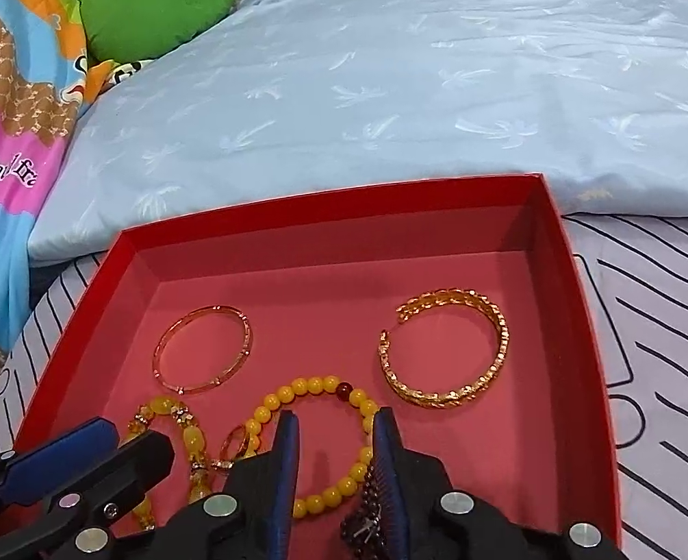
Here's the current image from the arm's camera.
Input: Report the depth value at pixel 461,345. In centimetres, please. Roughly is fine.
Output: 18 centimetres
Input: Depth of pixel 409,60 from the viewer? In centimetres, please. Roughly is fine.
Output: 33 centimetres
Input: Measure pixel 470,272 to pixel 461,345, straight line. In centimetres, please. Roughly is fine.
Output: 4 centimetres
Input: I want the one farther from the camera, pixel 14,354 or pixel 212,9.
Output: pixel 212,9
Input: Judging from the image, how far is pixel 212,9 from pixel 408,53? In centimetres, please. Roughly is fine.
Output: 61 centimetres
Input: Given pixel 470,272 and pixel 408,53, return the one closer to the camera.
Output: pixel 470,272
